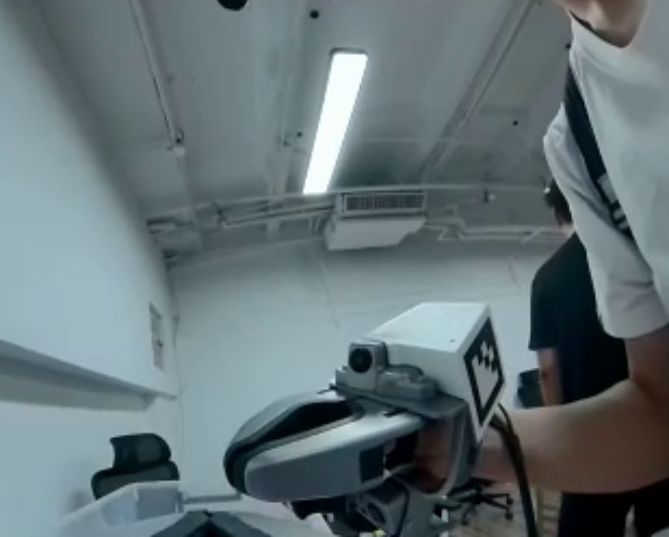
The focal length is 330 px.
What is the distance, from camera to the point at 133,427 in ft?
5.556

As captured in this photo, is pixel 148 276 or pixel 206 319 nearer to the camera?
pixel 148 276

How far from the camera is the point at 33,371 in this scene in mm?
834

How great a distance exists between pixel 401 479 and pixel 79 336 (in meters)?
1.361

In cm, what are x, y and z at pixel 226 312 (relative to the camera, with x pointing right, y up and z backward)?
(-105.9, -42.4, -314.8)

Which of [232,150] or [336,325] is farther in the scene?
[336,325]

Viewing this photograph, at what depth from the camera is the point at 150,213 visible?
2.524 meters

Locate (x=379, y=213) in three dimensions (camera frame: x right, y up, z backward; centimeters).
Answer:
(42.4, 51.0, -326.6)

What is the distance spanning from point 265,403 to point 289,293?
1.155m

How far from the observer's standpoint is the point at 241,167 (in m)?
2.779

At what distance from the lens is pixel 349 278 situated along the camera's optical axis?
363.5cm

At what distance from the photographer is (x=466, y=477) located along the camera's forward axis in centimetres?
19.0

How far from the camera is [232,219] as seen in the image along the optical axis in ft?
9.932

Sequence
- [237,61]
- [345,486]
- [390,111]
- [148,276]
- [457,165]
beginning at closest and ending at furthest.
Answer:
[345,486] → [237,61] → [148,276] → [390,111] → [457,165]

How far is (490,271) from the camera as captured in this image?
13.568 feet

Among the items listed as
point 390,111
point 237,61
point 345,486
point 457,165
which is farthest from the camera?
point 457,165

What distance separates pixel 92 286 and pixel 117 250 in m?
0.547

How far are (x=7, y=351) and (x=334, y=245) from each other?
312.4 cm

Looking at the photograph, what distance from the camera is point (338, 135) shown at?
2161mm

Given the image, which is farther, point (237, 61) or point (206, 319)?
point (206, 319)

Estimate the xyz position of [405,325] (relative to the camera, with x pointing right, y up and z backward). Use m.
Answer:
(0.053, -0.041, -0.252)

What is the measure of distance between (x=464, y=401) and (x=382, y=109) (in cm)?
292.4

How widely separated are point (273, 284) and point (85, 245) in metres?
2.216
